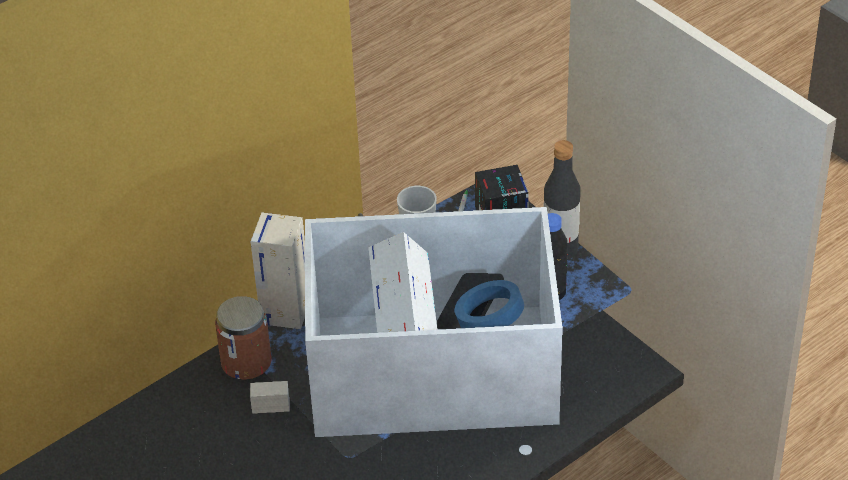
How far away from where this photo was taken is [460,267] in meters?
3.154

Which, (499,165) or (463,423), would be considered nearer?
(463,423)

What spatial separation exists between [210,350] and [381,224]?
14.20 inches

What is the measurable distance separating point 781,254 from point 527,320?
1.412 ft

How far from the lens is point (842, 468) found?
3.812 m

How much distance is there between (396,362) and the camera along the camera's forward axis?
2.932 meters

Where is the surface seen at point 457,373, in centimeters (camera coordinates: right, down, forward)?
(5.0, 20.1, 295.5)

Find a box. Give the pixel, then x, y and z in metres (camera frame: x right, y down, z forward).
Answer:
[280,268], at (-0.228, 0.045, 3.115)

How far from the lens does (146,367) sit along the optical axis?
141.78 inches

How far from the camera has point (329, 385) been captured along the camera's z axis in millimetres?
2961

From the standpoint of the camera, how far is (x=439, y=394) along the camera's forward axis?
2987 millimetres

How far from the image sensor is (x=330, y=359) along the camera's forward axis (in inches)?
114.99

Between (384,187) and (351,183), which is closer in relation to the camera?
(351,183)

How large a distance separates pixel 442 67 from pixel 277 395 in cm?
181.1

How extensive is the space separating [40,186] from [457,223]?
0.682 metres

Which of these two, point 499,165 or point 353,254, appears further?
point 499,165

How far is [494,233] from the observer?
122.19 inches

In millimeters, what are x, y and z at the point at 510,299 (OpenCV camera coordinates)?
(132, 91, 2992)
